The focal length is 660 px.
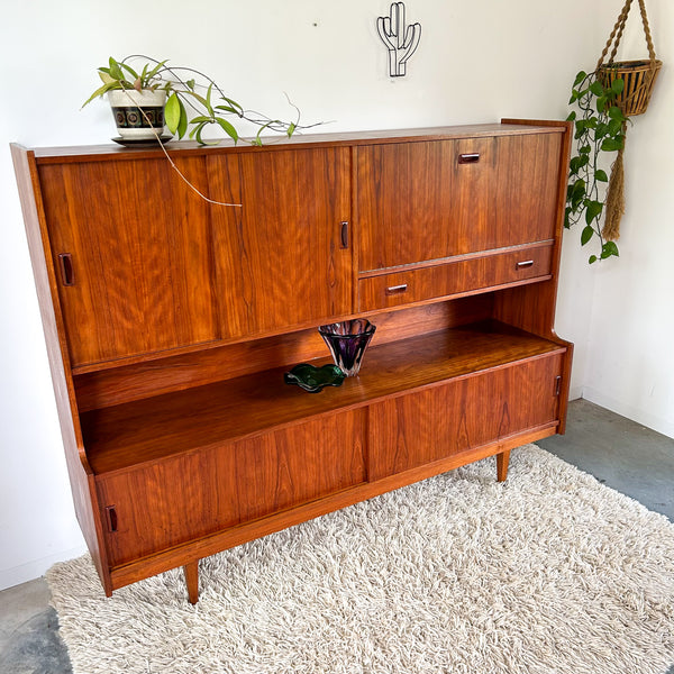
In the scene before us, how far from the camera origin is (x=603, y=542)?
2.12 m

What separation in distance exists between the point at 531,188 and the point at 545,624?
1.31 m

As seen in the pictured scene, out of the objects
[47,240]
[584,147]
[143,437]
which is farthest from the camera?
[584,147]

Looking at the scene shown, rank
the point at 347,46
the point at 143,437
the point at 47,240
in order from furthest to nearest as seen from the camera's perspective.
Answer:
the point at 347,46 > the point at 143,437 > the point at 47,240

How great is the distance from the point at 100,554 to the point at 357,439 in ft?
2.54

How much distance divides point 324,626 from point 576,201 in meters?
1.83

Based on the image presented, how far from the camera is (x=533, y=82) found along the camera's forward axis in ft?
8.15

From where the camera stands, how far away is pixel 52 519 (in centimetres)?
207

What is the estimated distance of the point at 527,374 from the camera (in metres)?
2.29

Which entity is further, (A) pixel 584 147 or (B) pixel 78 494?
(A) pixel 584 147

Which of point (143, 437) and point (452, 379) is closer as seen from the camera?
point (143, 437)

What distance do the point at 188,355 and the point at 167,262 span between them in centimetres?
43

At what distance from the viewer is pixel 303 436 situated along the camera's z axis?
1.89 meters

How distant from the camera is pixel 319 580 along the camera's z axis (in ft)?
6.48

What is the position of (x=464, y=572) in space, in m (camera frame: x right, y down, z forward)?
(0.38, 0.71, 2.00)

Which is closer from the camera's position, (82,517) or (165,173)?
(165,173)

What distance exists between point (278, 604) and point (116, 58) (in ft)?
5.14

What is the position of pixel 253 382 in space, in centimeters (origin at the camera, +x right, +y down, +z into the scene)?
(-26, 14, 206)

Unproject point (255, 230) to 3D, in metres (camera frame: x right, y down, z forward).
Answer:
(-0.21, -0.27, 1.71)

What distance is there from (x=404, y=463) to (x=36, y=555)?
1.19 meters

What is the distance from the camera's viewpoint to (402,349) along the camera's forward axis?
2314 mm

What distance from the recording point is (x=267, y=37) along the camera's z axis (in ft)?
6.35

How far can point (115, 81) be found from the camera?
159 cm
